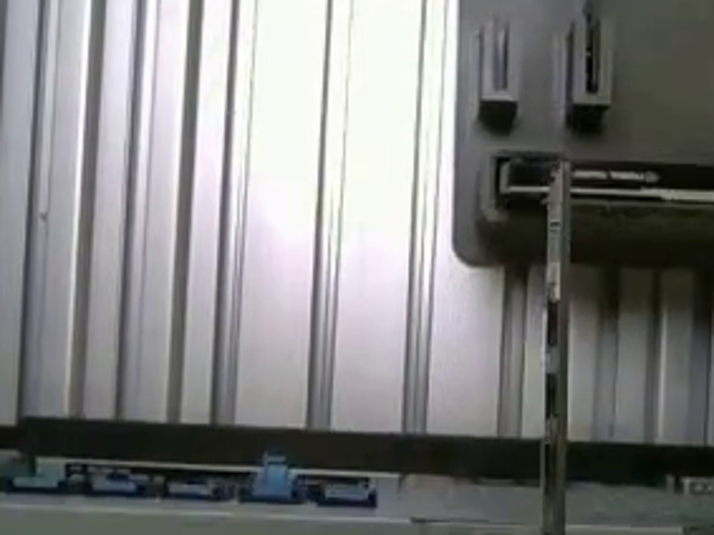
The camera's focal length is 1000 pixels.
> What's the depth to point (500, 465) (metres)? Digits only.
0.385
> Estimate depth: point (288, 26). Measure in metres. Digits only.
0.432
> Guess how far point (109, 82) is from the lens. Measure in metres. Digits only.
0.432
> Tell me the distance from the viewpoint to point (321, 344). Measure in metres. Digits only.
0.411
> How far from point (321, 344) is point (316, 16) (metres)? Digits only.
0.137
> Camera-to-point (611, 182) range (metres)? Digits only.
0.336
